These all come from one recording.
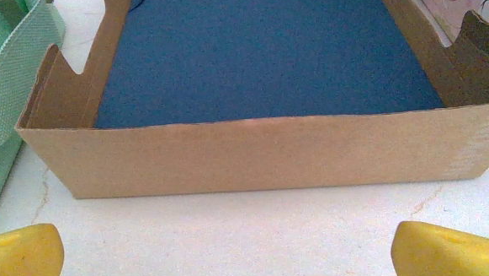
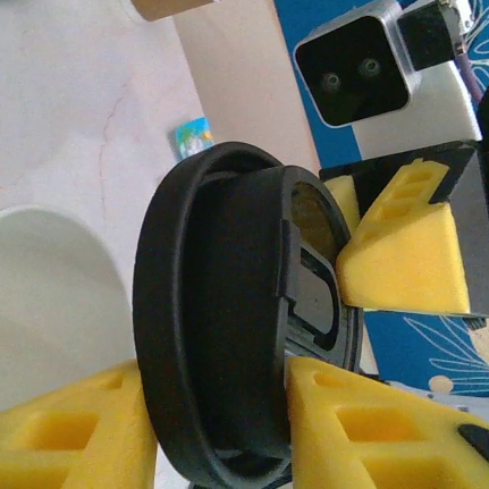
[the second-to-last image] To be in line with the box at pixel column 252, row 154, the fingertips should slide 12 millimetres to the right.
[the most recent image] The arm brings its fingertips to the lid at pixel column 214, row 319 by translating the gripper 2 millimetres to the left, 17 millimetres up and 0 millimetres back.
